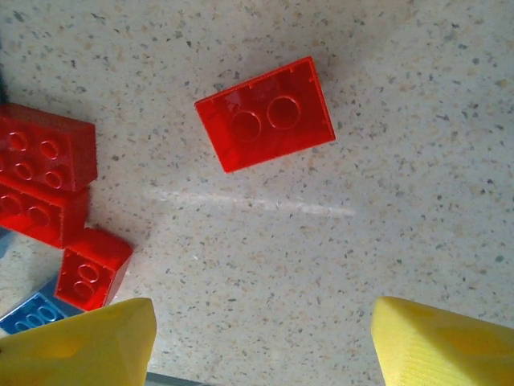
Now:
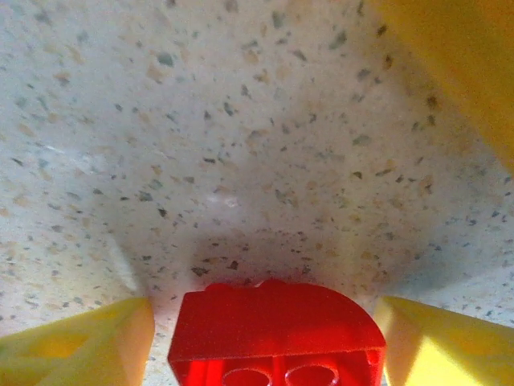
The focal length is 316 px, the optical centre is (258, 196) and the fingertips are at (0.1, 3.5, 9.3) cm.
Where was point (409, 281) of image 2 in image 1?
[354, 59]
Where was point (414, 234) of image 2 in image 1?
[341, 15]
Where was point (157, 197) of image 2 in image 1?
[184, 32]
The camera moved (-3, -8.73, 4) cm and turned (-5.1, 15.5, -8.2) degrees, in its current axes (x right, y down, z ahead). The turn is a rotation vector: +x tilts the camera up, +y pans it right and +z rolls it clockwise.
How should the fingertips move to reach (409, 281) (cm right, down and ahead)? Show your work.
Same point in image 1: (354, 59)
Lens distortion: small
With the camera's turn undone = (354, 59) rotated by (5.1, -15.5, 8.2) degrees = (288, 42)
Disparity in y = 42 - 281 = -239 px
Pixels from centre = 42 - 196 = -154 px
Depth = (focal length * move down - pixels from centre * move ahead) / disparity = (316 * (-8.73) - (-154) * 4) / (-239) = (-2758.68 - (-616)) / (-239) = -2142.68 / (-239) = 9.0 cm
Right of the camera: about 4.4 cm
Down from the camera: about 2.5 cm
From the fingertips = (right, down, depth) - fingertips = (4.4, 2.5, 9.0) - (0.1, 3.5, 9.3) = (4.3, -1.0, -0.3) cm
Would closing now pinch that exact spot? maybe
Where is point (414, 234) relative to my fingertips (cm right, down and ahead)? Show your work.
Same point in image 1: (341, 15)
Lens distortion: small
With the camera's turn undone = (341, 15) rotated by (5.1, -15.5, 8.2) degrees = (283, -7)
Disparity in y = -7 - 234 = -241 px
Pixels from centre = -7 - 196 = -203 px
Depth = (focal length * move down - pixels from centre * move ahead) / disparity = (316 * (-8.73) - (-203) * 4) / (-241) = (-2758.68 - (-812)) / (-241) = -1946.68 / (-241) = 8.1 cm
Right of the camera = (x - centre x) * depth / focal length = (414 - 258) * 8.1 / 316 = 4.0 cm
Down from the camera = (y - centre y) * depth / focal length = (234 - 196) * 8.1 / 316 = 1.0 cm
From the fingertips = (right, down, depth) - fingertips = (4.0, 1.0, 8.1) - (0.1, 3.5, 9.3) = (3.9, -2.5, -1.2) cm
Would closing now pinch that exact spot? no
